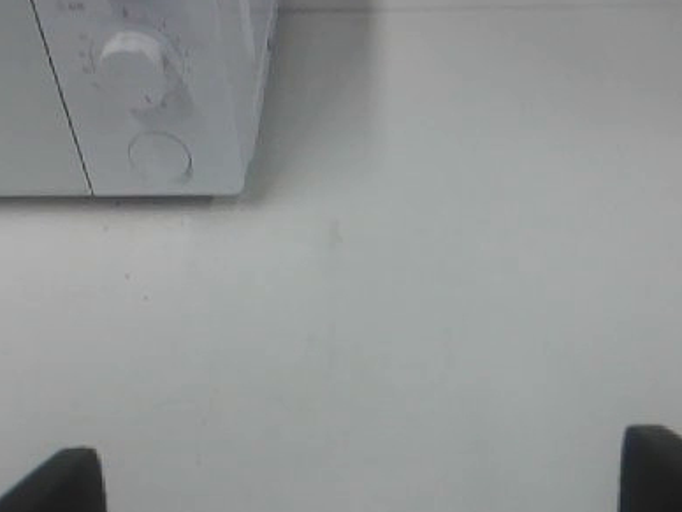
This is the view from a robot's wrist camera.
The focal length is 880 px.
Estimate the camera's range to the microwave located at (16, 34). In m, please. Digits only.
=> 0.455
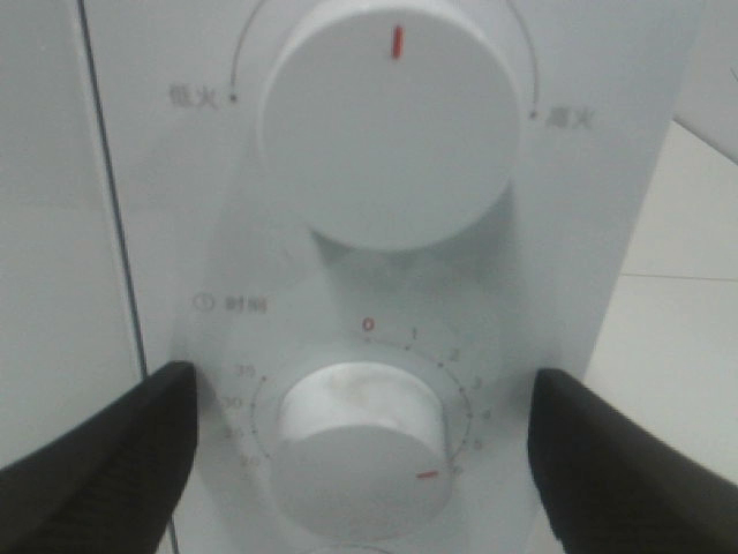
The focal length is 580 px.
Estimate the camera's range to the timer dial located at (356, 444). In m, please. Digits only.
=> 0.110
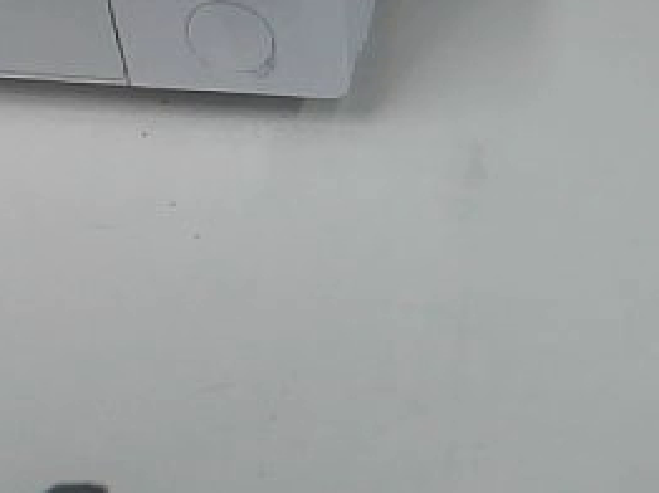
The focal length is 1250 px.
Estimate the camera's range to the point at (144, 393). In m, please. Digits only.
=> 0.445
